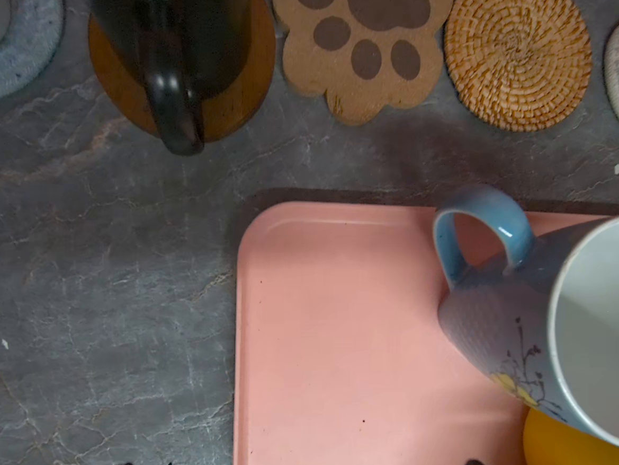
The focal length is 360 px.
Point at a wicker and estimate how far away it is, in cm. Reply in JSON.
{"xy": [518, 39], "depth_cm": 24.4}
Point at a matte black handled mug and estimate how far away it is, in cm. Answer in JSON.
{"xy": [171, 12], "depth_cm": 13.8}
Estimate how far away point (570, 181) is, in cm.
25.2
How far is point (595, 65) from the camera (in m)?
0.26
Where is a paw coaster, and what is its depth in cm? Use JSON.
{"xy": [362, 15], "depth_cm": 23.2}
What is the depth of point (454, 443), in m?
0.23
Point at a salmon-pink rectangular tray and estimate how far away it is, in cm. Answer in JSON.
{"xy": [366, 412], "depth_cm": 22.7}
